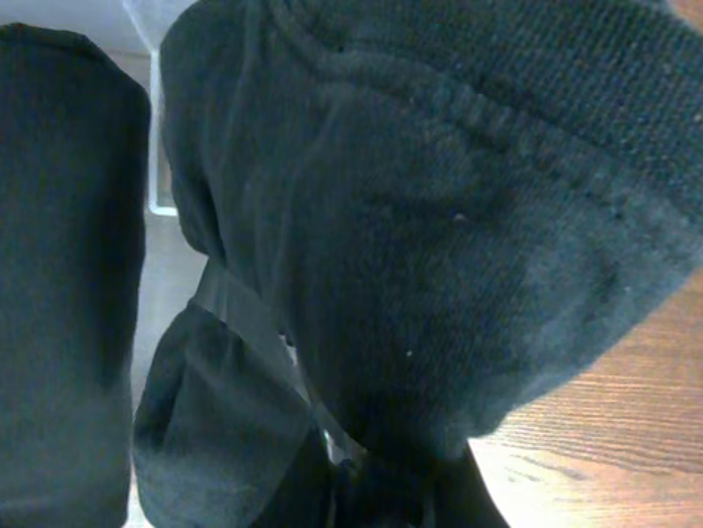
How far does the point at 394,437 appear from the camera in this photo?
3.10 inches

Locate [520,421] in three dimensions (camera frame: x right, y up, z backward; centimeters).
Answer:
(10.4, -9.7, -29.2)

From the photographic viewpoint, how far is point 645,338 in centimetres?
31.2

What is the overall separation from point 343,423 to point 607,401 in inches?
11.39

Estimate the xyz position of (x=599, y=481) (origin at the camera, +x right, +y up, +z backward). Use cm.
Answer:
(16.7, -14.6, -31.6)

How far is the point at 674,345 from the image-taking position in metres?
0.320

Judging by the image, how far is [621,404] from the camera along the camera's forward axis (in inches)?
12.33

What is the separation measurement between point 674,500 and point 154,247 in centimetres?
38.8

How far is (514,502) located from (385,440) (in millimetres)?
269

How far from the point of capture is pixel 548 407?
296mm

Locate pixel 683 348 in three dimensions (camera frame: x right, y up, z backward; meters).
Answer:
(0.228, -0.058, -0.323)

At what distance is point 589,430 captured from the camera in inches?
12.11

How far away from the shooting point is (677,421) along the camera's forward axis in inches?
12.96

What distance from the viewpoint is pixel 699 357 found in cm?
32.8

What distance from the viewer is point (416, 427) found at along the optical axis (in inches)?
3.01

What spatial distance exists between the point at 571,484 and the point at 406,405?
0.968ft
